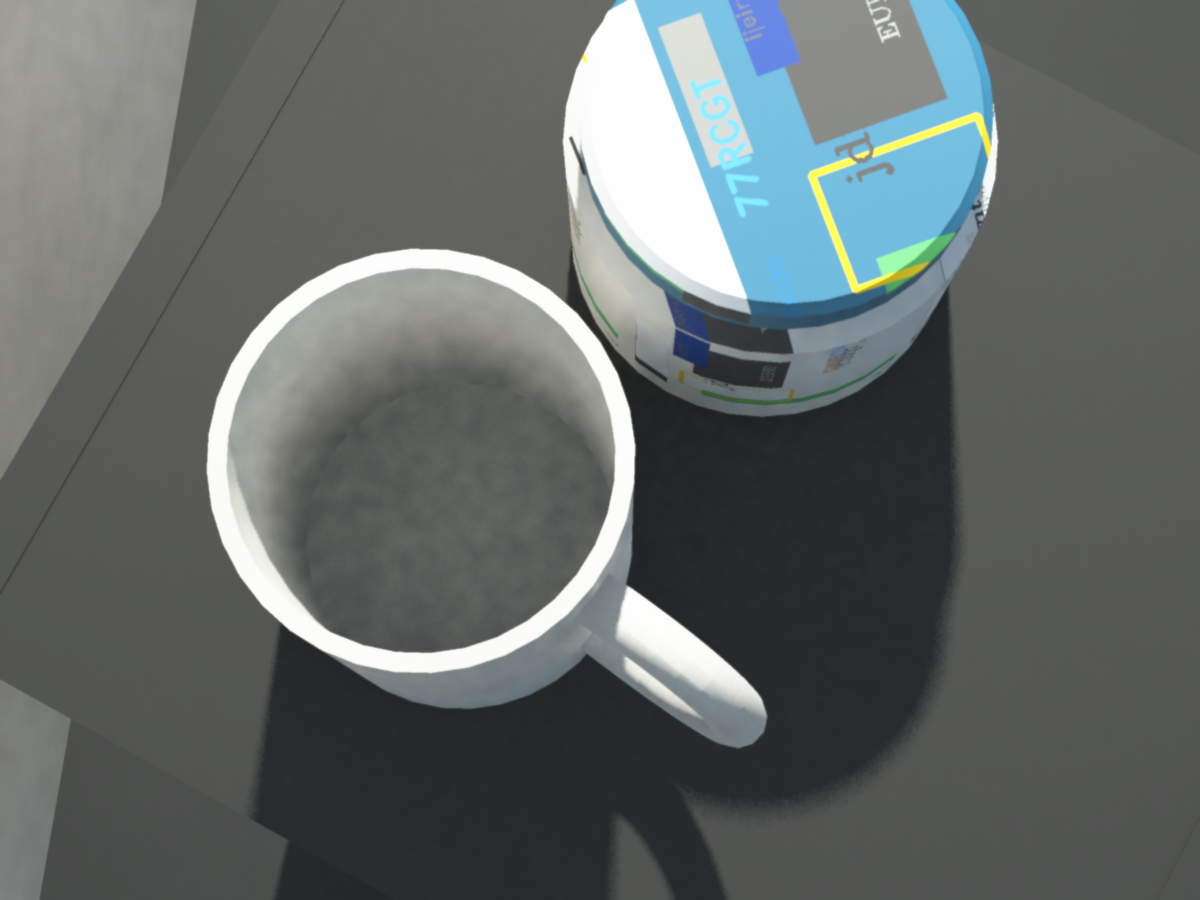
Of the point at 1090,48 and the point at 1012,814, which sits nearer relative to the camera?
the point at 1012,814

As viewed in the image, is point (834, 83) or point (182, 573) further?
point (182, 573)

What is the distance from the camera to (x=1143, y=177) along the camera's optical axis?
0.549 meters

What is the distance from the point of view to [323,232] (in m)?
0.549

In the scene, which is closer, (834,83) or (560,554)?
(834,83)

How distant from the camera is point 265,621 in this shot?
537 millimetres

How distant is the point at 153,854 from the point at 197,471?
0.706m

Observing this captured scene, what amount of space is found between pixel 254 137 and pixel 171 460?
0.070 metres

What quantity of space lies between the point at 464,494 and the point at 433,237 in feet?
0.180

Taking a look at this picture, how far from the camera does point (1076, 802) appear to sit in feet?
1.741

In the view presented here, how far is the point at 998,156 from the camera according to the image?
550 millimetres

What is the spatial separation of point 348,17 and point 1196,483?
20.1cm

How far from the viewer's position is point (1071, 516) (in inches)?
21.23

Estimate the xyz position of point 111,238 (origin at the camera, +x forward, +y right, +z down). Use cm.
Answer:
(116.4, -21.5, -9.3)

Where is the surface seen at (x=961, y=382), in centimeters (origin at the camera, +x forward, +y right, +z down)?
(54.3, 7.4, -1.4)

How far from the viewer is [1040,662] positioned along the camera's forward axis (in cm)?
53.5

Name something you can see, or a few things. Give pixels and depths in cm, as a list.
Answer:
- mug [449,492]: 53.7 cm

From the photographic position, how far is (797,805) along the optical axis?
1.742ft
